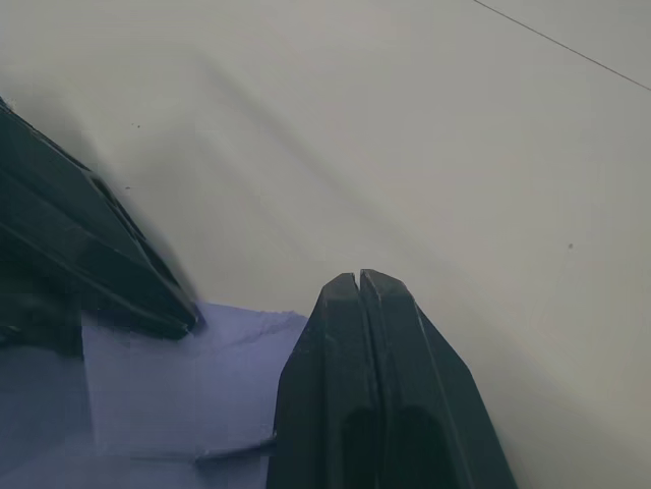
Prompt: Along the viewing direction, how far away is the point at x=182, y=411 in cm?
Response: About 8.3cm.

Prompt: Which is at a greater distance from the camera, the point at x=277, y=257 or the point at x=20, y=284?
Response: The point at x=277, y=257.

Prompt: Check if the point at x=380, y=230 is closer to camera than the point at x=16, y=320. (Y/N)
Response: N.

